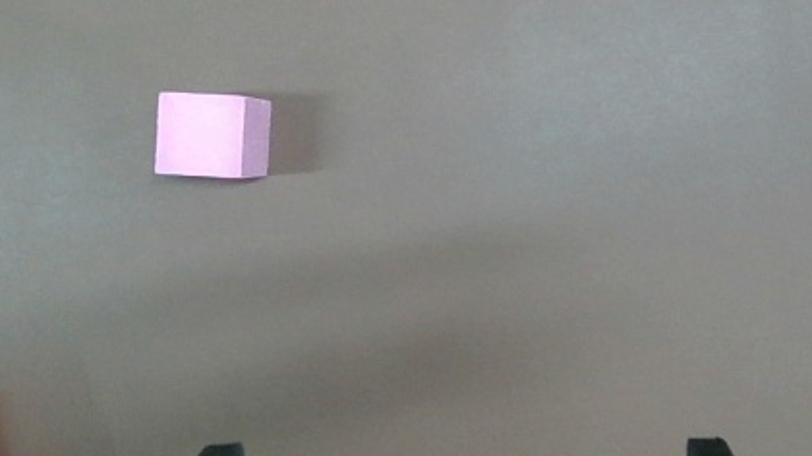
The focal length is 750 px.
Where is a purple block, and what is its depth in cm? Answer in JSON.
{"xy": [211, 136], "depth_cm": 52.9}
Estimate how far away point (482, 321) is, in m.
0.59
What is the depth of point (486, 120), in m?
0.59
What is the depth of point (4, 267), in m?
0.60
